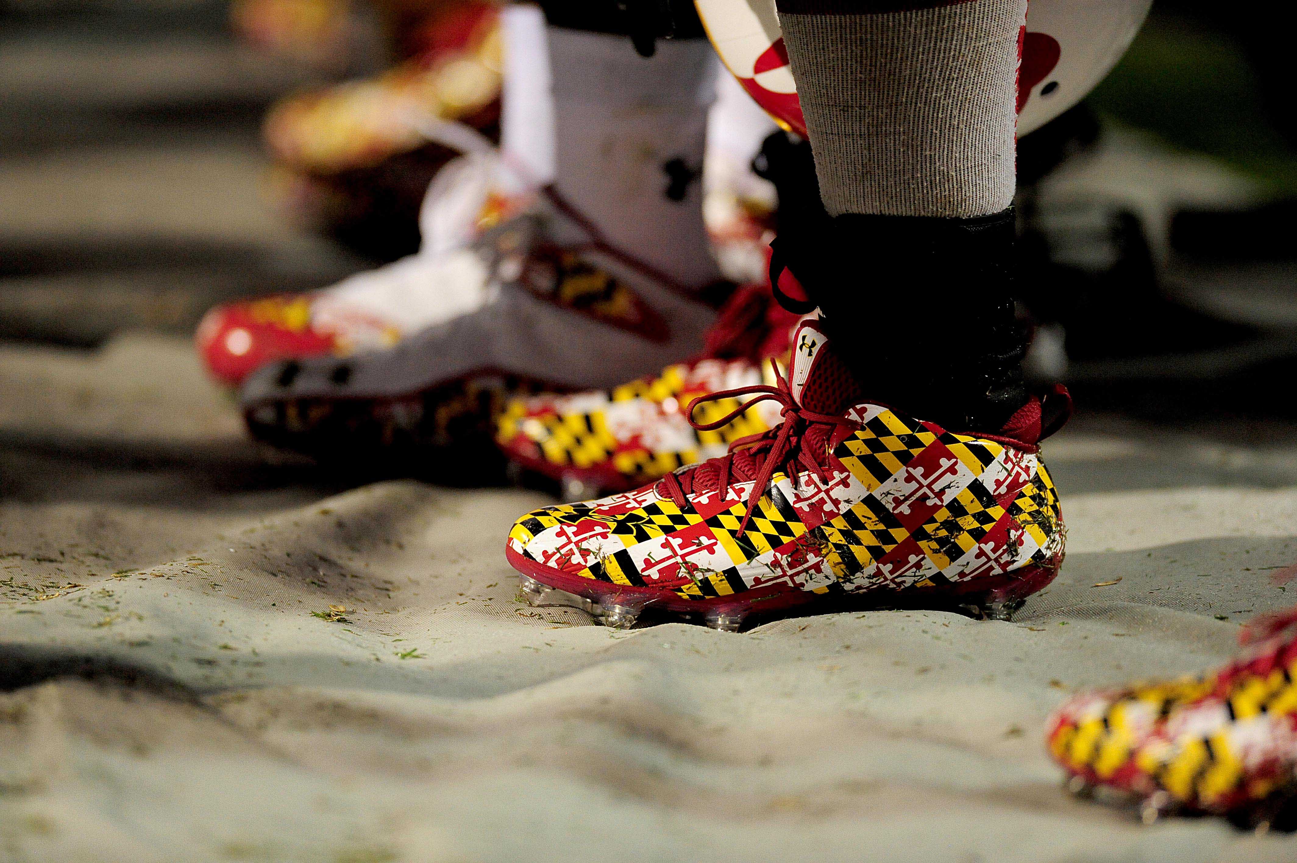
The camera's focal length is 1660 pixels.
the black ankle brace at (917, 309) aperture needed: 4.7 inches
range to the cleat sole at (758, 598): 36.1 inches
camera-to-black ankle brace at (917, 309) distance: 34.0 inches
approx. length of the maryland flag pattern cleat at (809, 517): 11.8 inches
